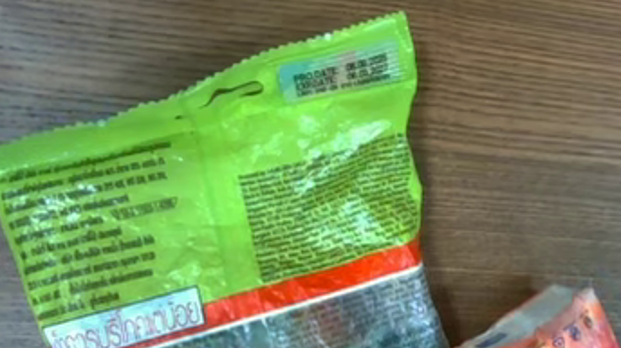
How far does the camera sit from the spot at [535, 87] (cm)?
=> about 22.1 cm
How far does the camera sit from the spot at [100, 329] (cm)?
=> about 18.8 cm
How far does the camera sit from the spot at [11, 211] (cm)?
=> about 19.5 cm
